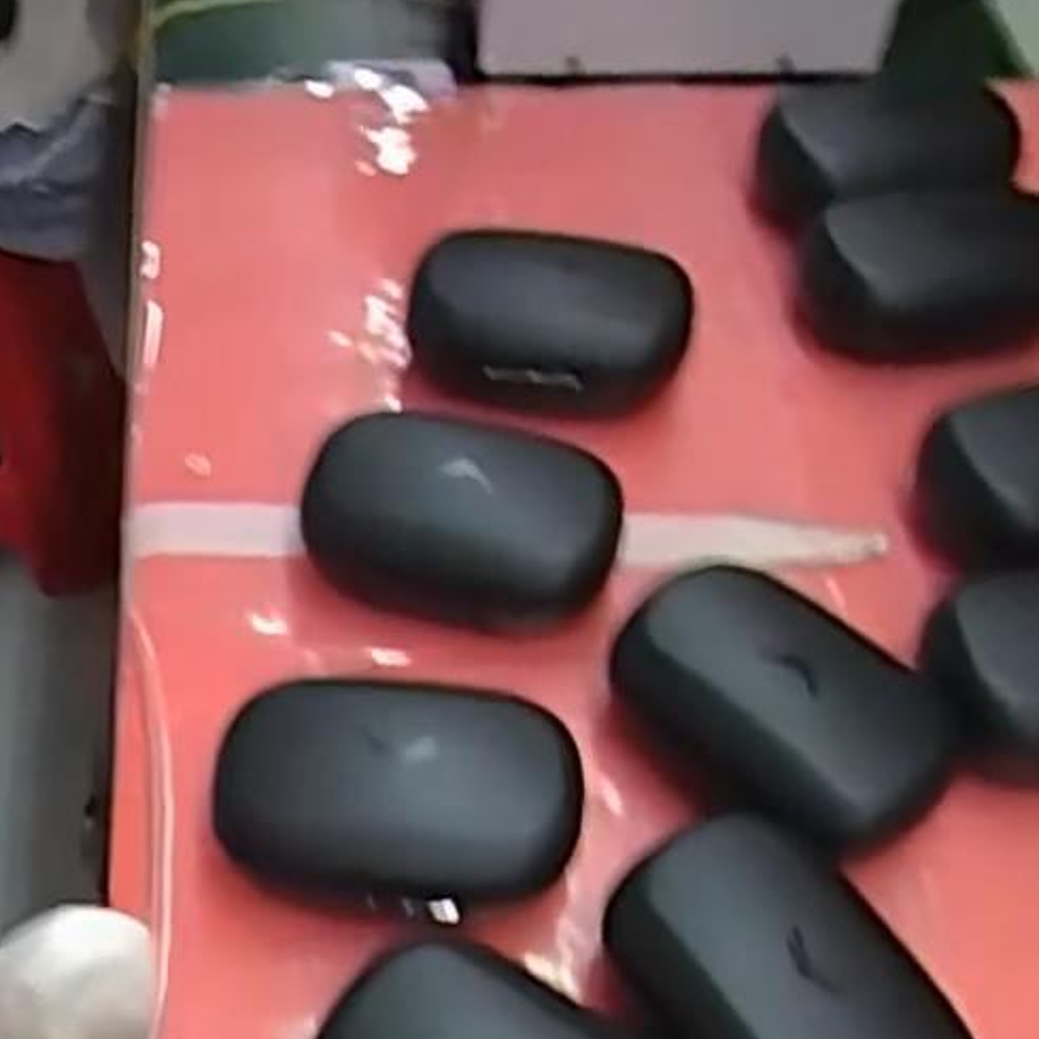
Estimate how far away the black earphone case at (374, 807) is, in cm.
33.8
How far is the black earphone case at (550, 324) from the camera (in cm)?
43.5
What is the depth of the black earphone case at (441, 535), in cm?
39.1
